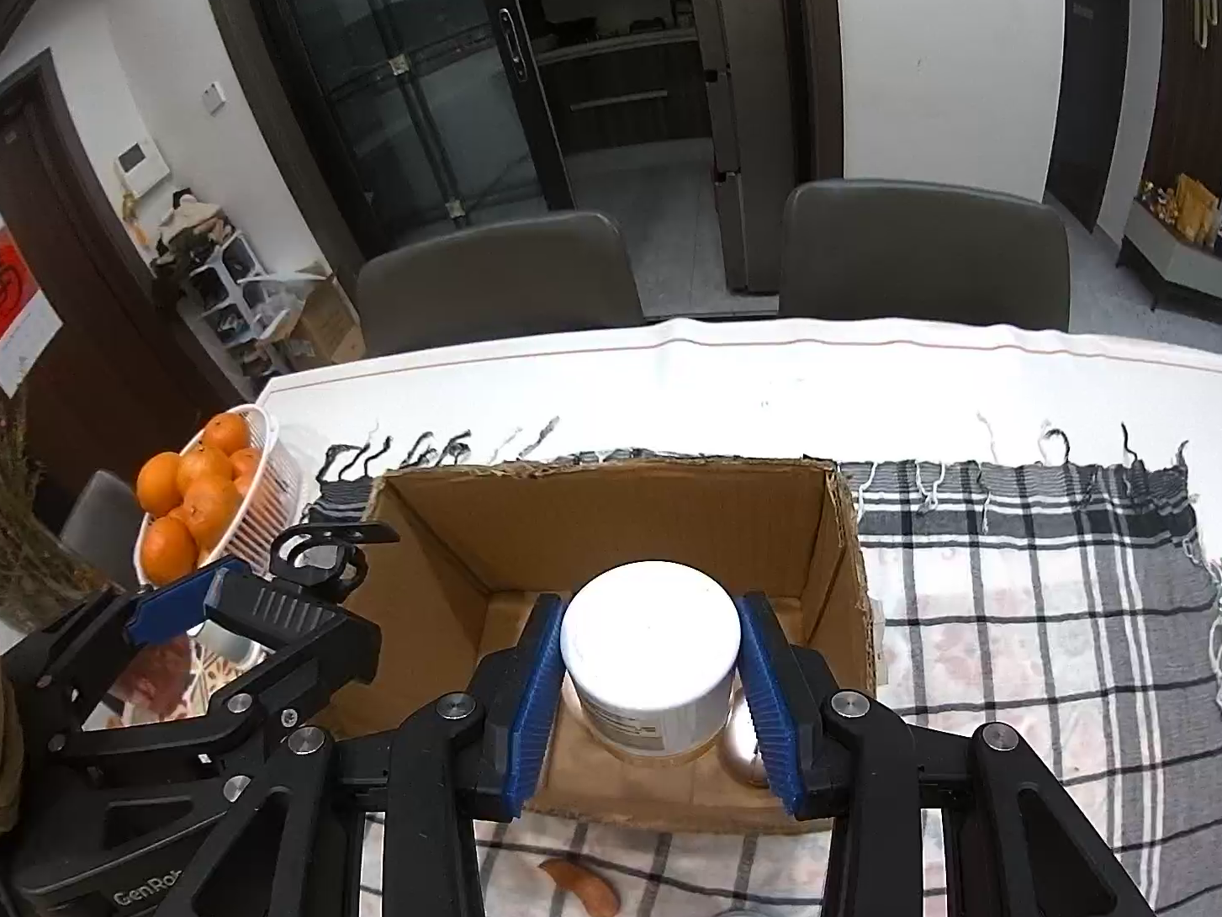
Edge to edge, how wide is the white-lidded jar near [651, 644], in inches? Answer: 1.5 in
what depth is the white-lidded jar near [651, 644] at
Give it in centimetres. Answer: 10.6 cm
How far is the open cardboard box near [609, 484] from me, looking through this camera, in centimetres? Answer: 23.8 cm
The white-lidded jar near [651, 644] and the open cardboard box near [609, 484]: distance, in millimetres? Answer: 137 mm
